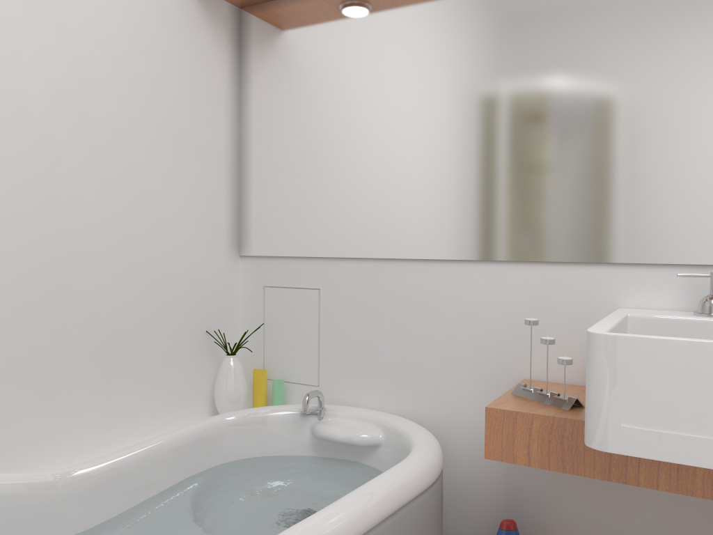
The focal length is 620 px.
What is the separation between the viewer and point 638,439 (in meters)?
1.11

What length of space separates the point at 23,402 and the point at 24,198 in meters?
0.51

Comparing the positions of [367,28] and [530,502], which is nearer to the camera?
[530,502]

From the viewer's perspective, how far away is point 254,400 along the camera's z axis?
2172 millimetres

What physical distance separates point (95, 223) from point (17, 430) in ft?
1.86

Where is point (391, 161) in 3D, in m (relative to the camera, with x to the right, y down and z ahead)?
(0.11, -0.33, 1.93)

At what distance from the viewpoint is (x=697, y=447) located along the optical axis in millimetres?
1060

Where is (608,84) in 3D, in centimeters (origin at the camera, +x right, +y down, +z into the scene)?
(66, -48, 162)

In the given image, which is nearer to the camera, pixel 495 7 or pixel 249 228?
pixel 495 7

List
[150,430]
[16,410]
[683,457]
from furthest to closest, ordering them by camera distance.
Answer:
[150,430] > [16,410] > [683,457]

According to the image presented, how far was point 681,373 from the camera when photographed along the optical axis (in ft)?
3.51

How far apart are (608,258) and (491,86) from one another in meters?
0.59

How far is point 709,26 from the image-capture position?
1499 mm

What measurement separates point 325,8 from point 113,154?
0.84m

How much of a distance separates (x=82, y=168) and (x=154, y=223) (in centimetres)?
28

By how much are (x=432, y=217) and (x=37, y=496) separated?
1.24 m

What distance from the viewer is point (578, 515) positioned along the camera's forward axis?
1.69m

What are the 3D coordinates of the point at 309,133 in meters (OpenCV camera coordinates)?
(-0.16, -0.45, 2.08)

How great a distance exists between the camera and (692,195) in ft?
5.01

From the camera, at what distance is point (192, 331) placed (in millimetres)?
2043

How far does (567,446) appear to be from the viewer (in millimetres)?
1349

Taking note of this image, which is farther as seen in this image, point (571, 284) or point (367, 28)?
point (367, 28)

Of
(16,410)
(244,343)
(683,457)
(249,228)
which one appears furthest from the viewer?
(249,228)
